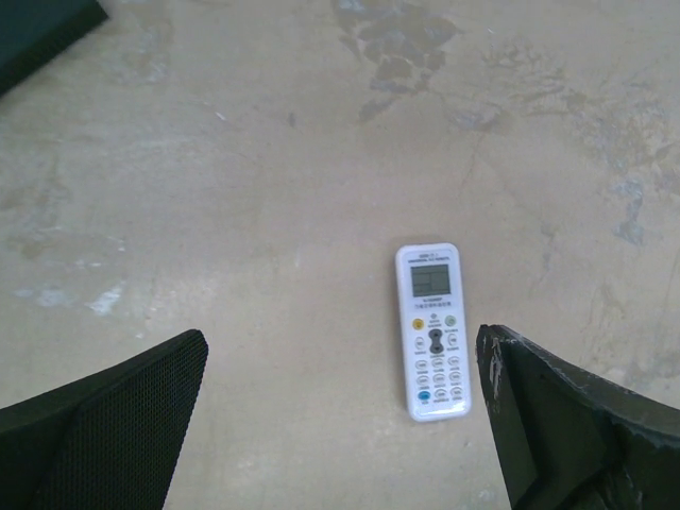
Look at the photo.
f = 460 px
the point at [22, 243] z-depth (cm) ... 33.8
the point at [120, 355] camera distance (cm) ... 33.9
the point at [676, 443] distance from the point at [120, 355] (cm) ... 34.9
